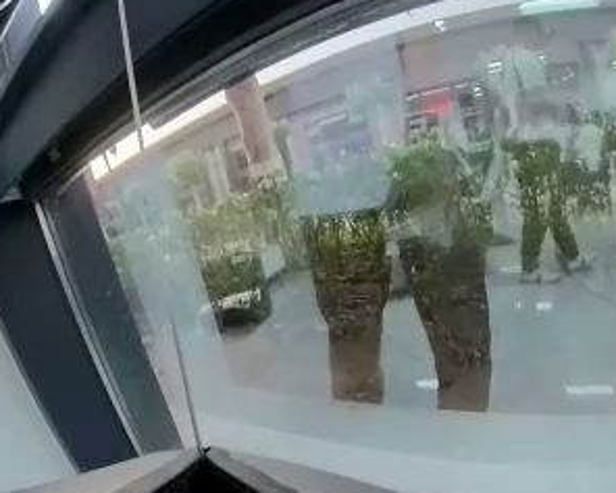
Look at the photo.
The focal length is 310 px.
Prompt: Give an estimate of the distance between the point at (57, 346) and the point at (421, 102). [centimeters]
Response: 56.7 cm

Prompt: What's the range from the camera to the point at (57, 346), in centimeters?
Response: 37.6 cm

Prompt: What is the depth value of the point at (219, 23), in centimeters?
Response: 19.5 cm

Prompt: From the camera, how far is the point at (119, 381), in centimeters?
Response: 45.8 cm

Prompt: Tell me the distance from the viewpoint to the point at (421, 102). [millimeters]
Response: 253 mm

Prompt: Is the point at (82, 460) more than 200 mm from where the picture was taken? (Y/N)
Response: Y

